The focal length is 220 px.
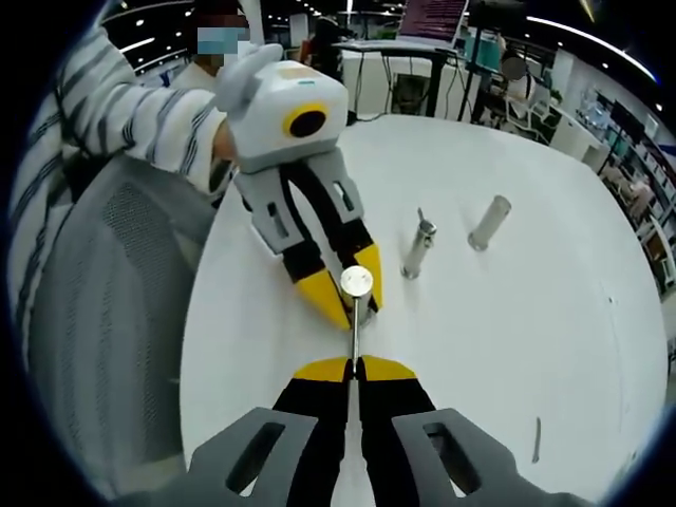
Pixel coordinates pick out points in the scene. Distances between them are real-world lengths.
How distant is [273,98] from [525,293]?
0.28 metres

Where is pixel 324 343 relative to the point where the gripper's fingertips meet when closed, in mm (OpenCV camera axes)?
(-24, 7, 45)

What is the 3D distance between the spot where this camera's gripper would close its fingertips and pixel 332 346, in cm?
4.8

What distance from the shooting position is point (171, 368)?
0.544 ft

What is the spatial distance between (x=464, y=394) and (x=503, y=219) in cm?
16.3

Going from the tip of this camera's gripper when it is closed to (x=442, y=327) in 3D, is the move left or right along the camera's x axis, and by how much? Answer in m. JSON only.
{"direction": "right", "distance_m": 0.076}

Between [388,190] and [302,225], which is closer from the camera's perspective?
[302,225]

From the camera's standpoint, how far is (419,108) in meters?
1.79

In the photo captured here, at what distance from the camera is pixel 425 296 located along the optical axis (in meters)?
0.19

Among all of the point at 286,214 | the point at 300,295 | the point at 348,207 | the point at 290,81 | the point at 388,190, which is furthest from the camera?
the point at 388,190

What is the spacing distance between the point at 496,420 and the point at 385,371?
0.15 metres

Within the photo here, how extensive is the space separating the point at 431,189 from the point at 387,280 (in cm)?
15.1

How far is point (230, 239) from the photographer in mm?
232

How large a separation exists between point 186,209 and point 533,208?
50.0cm

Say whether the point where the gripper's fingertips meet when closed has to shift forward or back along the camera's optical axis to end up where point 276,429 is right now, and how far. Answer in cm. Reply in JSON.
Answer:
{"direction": "back", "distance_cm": 7.6}

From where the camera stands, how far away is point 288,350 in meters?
0.17

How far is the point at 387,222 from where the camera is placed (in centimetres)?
24.0

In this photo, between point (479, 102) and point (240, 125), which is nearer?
point (240, 125)

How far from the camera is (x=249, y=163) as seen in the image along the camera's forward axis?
12.3cm

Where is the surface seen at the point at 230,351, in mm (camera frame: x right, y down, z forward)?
(-104, 81, 164)

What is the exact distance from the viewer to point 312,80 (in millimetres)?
92

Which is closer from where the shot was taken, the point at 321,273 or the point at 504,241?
the point at 321,273

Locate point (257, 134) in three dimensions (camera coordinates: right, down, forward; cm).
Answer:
(-5.2, -7.0, 10.5)

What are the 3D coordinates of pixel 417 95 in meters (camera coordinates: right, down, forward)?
(0.656, -1.565, 1.665)

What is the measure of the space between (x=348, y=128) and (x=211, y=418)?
1.542 feet

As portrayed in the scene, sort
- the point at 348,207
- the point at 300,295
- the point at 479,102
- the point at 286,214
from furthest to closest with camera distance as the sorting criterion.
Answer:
the point at 479,102
the point at 300,295
the point at 348,207
the point at 286,214

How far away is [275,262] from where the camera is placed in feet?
0.70
